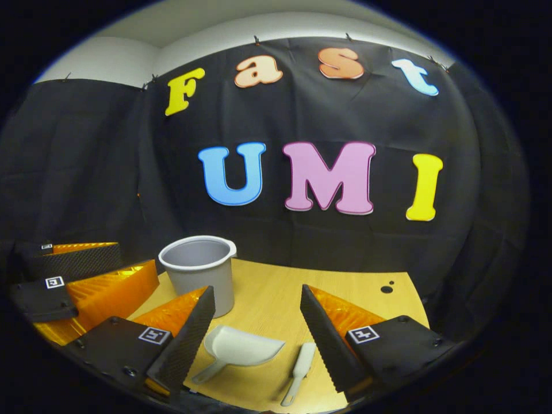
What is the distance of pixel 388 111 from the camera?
0.526 meters

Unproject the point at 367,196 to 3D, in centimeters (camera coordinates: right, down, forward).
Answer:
(36.4, -4.9, 66.0)

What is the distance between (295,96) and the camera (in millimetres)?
626

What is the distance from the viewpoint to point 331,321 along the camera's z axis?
0.297 ft

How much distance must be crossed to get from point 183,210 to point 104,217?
489 mm

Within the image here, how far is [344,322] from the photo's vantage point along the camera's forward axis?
0.086m

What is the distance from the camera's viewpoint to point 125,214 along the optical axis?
744mm

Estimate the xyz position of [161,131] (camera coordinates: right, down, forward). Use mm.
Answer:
(-677, -536, 870)

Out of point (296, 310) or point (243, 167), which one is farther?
point (243, 167)

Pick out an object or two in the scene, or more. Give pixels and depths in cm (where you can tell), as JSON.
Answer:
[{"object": "small grey broom", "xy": [301, 363]}, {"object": "dustpan", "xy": [241, 347]}, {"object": "grey garbage bin", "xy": [199, 269], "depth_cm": 38.3}, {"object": "desktop", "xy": [276, 287], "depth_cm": 66.7}]

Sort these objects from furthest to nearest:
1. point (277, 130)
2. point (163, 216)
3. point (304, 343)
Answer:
point (163, 216) → point (277, 130) → point (304, 343)

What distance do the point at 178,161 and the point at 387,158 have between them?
102.2cm

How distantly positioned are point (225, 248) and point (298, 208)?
368mm

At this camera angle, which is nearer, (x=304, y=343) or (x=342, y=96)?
(x=304, y=343)

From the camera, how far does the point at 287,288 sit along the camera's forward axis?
66.2 centimetres

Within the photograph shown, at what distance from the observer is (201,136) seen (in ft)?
2.645

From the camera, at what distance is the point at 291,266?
853 mm

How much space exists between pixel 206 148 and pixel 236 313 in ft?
2.706
